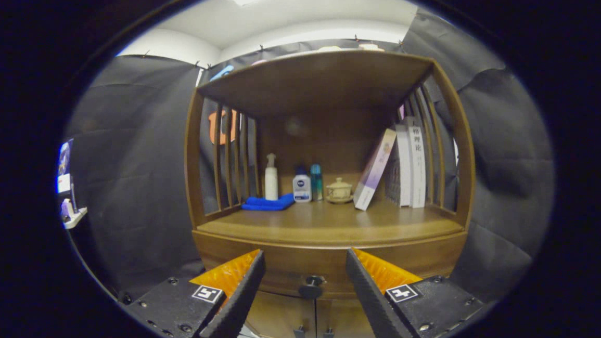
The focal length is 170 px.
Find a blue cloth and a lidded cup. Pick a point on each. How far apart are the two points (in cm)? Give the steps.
Blue cloth: at (268, 203), depth ≈ 46.4 cm
Lidded cup: at (339, 191), depth ≈ 48.9 cm
Offset across the image ≈ 20.6 cm
Depth offset = 48.9 − 46.4 = 2.5 cm
Distance = √(offset across the image² + depth offset²) = √(20.6² + 2.5²) = 20.8 cm
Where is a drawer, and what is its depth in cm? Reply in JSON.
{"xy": [314, 265], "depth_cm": 22.7}
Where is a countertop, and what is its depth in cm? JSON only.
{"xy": [330, 219], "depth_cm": 36.1}
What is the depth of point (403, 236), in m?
0.222
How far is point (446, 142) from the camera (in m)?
0.627
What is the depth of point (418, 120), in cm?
32.4
